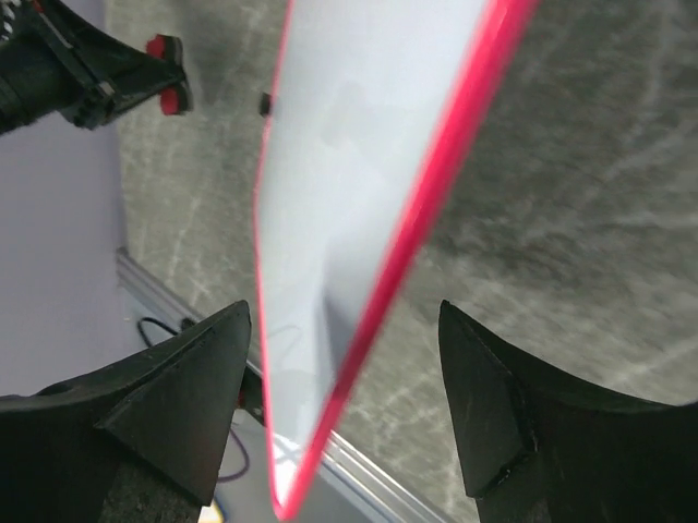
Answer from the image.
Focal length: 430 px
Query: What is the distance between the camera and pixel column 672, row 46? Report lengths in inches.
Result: 8.6 inches
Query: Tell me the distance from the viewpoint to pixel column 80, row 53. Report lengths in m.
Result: 0.333 metres
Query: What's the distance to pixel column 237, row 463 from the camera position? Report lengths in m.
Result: 0.695 metres
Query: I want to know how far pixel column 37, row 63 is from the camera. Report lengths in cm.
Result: 32.0 centimetres
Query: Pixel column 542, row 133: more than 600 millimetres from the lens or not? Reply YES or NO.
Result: NO
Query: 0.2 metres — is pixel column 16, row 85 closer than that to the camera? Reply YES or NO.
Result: NO
